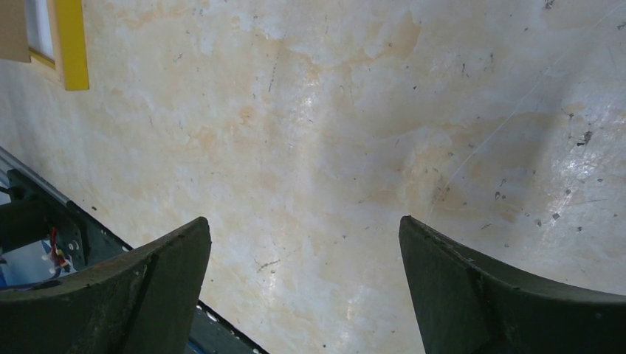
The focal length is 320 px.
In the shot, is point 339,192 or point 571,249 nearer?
point 571,249

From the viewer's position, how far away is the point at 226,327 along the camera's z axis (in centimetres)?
31.2

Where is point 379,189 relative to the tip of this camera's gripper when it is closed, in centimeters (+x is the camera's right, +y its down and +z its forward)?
(4.2, -1.4, 3.5)

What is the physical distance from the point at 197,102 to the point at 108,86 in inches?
4.74

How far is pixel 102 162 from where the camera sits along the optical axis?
0.341m

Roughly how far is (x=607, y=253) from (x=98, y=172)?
16.86 inches

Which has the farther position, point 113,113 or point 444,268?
point 113,113

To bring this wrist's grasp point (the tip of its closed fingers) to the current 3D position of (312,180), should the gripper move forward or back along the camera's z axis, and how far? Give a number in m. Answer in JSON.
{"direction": "forward", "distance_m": 0.057}

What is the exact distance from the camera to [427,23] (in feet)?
0.478

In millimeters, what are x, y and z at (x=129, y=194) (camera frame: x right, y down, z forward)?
(-192, 16, 332)

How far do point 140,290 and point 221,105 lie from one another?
0.540ft

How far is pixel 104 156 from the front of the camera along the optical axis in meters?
0.335

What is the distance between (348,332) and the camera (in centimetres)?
23.1

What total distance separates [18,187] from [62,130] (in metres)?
0.188

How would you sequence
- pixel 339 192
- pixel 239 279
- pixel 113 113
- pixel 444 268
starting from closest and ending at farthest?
1. pixel 444 268
2. pixel 339 192
3. pixel 239 279
4. pixel 113 113

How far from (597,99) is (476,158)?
4.9cm

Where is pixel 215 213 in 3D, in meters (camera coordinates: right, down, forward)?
(-0.082, 0.029, 0.268)

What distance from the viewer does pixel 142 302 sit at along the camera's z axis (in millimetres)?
87

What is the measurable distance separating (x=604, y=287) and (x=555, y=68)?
3.93 inches

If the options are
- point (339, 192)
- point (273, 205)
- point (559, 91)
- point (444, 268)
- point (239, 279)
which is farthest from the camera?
point (239, 279)

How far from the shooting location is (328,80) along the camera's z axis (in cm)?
18.0

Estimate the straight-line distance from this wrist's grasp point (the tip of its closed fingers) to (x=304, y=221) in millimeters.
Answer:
72

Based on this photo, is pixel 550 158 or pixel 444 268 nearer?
pixel 444 268

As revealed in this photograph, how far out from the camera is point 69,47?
0.286m

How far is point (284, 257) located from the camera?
24.1cm

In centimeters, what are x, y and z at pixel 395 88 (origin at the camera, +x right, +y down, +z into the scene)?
(4.2, -4.6, 16.2)

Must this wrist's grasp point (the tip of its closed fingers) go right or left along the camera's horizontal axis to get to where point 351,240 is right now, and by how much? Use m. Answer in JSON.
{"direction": "right", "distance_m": 0.029}
